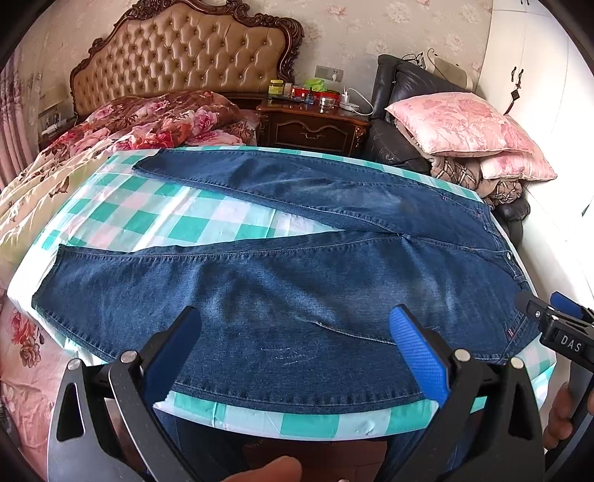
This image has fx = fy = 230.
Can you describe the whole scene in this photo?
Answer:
A pair of dark blue jeans is laid out on a surface covered with a teal-and-white checked cloth, with black grippers with blue pads in the foreground. Behind it are a bed with a tufted brown headboard and floral bedding, a dark wooden nightstand with small items on top, and a black leather chair piled with pink cushions. White cabinet doors stand on the right, and the back wall has floral wallpaper.
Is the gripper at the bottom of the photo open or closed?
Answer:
It is open.
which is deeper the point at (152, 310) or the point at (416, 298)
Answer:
the point at (416, 298)
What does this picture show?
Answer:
It shows a pair of blue jeans spread out on a cloth-covered surface in a bedroom, with black and blue grippers in front of it.
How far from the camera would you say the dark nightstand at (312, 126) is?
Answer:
The depth is 41.4 inches.
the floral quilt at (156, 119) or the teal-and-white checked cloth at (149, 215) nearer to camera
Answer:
It's the teal-and-white checked cloth.
